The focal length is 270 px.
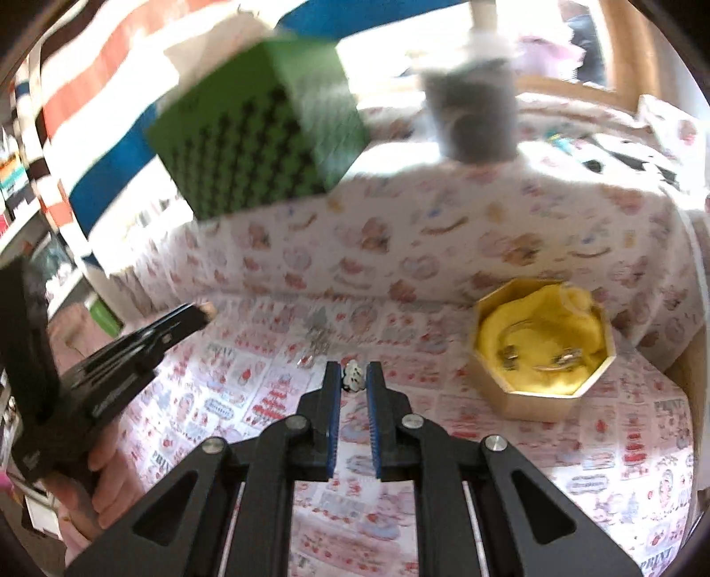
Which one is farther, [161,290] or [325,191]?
[161,290]

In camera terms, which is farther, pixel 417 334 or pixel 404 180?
pixel 417 334

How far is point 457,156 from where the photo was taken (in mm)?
180

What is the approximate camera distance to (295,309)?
331 millimetres

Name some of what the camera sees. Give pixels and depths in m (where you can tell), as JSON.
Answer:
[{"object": "hexagonal jewelry box", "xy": [543, 351], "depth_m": 0.183}, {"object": "small white-and-black trinket", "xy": [352, 376]}, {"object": "printed cloth", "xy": [621, 466]}]

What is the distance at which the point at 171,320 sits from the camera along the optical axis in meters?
0.157

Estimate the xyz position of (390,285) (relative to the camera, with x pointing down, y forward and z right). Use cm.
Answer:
(-1.5, 28.3, 3.9)

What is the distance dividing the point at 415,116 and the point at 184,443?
16.98 inches

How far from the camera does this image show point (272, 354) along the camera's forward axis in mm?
290

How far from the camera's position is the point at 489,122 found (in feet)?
0.487

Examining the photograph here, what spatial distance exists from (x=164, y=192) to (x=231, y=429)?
0.477 m

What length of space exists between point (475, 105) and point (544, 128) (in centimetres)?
12.0

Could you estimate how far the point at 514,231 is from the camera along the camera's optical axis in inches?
7.29

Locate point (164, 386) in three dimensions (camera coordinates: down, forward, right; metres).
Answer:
(0.122, 0.301, -0.265)

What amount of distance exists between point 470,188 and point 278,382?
0.248 m

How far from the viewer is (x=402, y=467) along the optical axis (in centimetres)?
6.5

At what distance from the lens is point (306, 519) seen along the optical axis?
0.156 metres

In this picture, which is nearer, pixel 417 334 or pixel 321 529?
pixel 321 529
